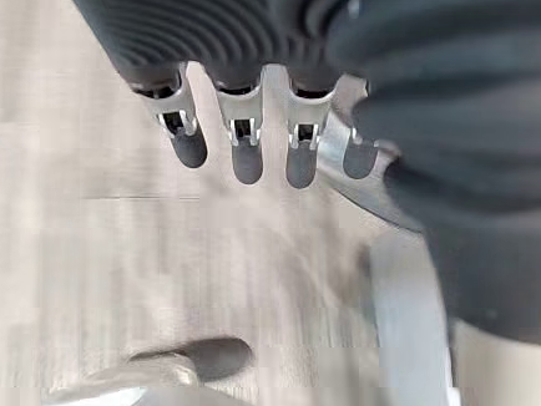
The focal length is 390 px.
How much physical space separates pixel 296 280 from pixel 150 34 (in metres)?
0.55

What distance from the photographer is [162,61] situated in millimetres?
106

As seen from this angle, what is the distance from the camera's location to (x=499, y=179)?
60 millimetres

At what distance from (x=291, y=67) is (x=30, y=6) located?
0.71 meters

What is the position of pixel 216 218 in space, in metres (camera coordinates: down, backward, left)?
(0.025, -0.613, 0.084)

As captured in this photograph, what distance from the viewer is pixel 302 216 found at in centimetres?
63.7

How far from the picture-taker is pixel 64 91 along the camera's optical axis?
0.62m

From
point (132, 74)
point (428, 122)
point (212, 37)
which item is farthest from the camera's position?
point (132, 74)

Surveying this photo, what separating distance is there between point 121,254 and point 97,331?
4.32 inches

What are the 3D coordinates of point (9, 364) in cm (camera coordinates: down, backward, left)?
(20.9, -50.7, 33.6)

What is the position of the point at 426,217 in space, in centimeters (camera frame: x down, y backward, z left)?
(0.3, -7.2, -2.9)

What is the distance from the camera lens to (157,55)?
0.10 m

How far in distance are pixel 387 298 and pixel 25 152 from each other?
0.59 m

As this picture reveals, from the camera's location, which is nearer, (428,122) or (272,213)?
(428,122)

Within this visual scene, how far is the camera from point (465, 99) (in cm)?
5.5

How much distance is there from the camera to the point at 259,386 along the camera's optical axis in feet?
1.84

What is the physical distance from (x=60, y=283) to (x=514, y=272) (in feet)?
1.93

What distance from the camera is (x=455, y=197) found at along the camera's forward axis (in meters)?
0.07

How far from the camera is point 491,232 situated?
63 millimetres

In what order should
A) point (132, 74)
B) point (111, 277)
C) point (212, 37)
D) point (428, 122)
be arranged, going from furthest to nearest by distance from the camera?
point (111, 277), point (132, 74), point (212, 37), point (428, 122)

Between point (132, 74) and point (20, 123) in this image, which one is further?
point (20, 123)

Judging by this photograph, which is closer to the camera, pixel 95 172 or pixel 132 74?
pixel 132 74

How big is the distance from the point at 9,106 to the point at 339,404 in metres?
0.66
